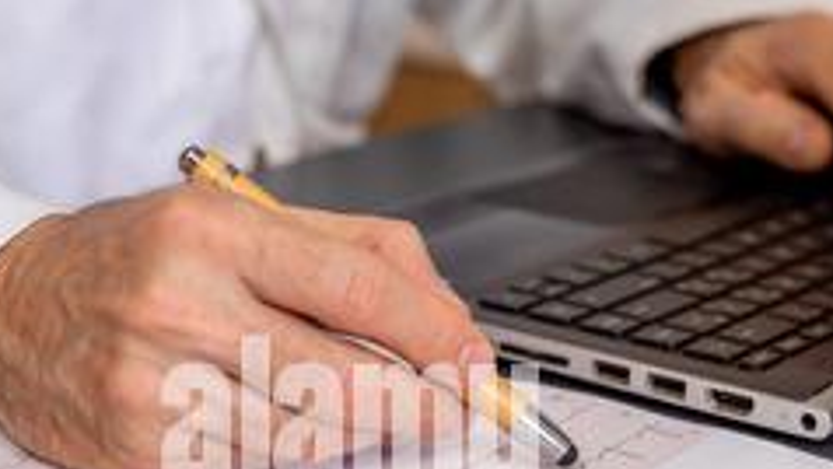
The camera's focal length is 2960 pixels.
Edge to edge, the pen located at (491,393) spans 0.009 meters.
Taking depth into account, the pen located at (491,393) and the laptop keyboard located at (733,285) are 0.146 meters apart.
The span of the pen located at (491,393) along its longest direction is 0.132 meters.
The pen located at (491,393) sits 0.778 meters from the camera.
